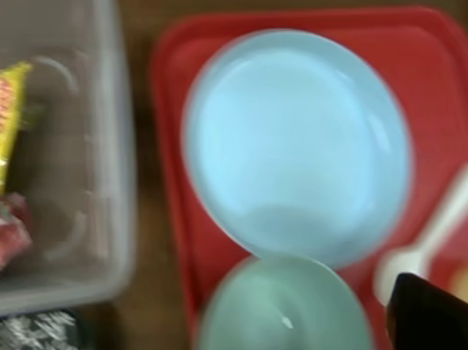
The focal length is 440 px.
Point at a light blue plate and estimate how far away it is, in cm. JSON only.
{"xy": [297, 144], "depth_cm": 35.3}
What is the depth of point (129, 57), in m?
0.344
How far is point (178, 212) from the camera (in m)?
0.312
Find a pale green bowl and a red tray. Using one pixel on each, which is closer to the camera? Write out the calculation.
Pale green bowl: pixel (282, 334), depth ≈ 31.6 cm
Red tray: pixel (410, 41), depth ≈ 40.3 cm
Compare the depths: 31.6 < 40.3
Closer to the camera: pale green bowl
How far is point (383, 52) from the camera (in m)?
0.394
